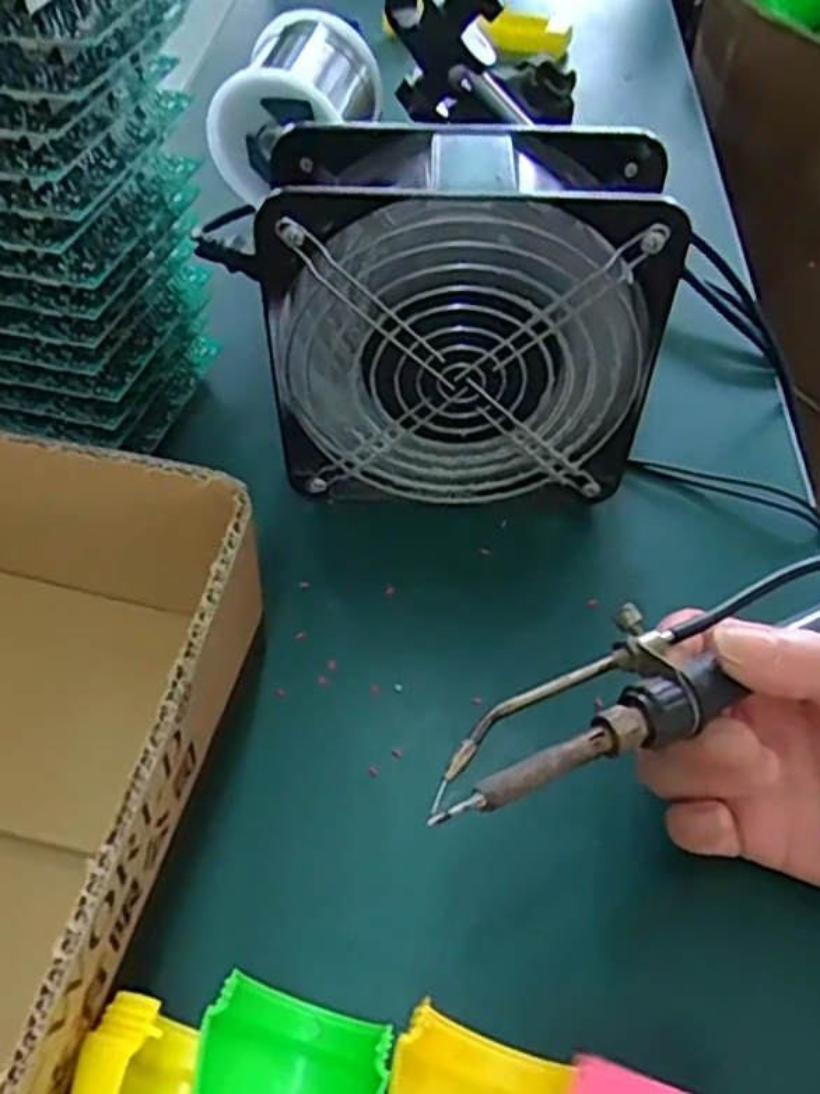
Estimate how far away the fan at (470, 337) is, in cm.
34.6
